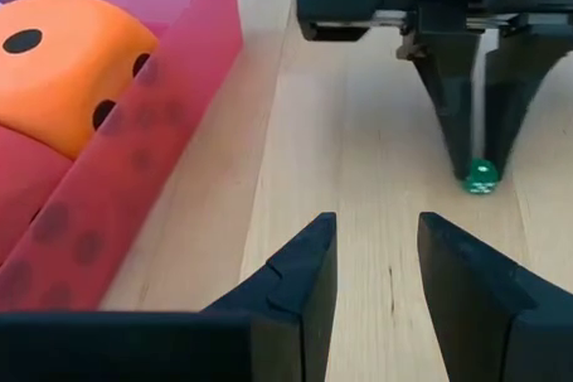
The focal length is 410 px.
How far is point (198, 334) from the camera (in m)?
0.036
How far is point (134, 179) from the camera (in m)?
0.201
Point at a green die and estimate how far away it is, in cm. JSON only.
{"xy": [479, 178], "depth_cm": 21.4}
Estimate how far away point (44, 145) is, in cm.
16.6
